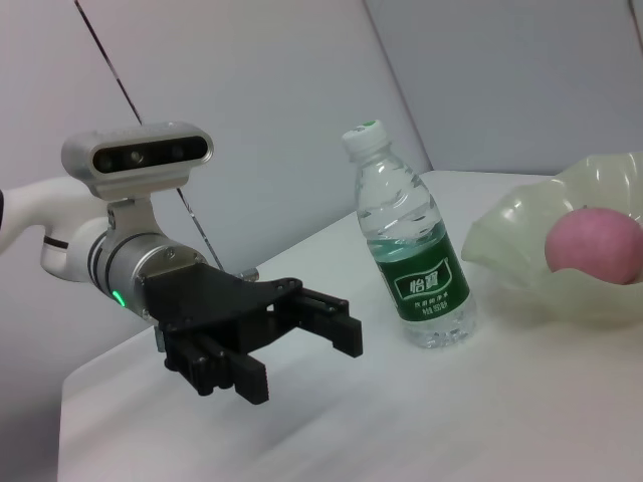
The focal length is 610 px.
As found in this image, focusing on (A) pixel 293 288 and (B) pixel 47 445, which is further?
(B) pixel 47 445

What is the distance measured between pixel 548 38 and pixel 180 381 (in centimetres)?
50.3

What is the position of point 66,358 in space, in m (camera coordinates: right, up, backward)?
(-0.354, -0.158, -0.831)

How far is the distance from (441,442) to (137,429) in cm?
31.2

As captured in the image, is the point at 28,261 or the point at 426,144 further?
the point at 426,144

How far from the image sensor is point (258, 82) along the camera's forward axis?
2.803 feet

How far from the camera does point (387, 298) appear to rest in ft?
1.942

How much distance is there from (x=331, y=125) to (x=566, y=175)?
0.427m

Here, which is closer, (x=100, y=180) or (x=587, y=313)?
(x=100, y=180)

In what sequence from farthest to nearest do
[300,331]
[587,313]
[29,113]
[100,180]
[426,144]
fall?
[426,144] > [29,113] > [300,331] > [587,313] > [100,180]

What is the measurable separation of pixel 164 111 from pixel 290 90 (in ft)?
0.585

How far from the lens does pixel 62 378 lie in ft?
2.718

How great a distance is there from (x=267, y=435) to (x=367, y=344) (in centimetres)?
11.6

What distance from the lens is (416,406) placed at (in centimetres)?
41.9

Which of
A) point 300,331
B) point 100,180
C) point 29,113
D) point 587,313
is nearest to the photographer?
point 100,180

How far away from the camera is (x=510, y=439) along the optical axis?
354mm

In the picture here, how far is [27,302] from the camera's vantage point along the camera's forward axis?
80.2 cm

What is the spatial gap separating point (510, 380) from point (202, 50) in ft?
2.026

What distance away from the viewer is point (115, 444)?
0.554 m

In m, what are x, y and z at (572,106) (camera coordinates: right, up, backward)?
(0.250, 0.139, -0.631)

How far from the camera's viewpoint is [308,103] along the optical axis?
88.2cm

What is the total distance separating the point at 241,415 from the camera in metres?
0.506

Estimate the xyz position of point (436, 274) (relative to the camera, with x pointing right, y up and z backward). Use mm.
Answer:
(79, -23, -444)
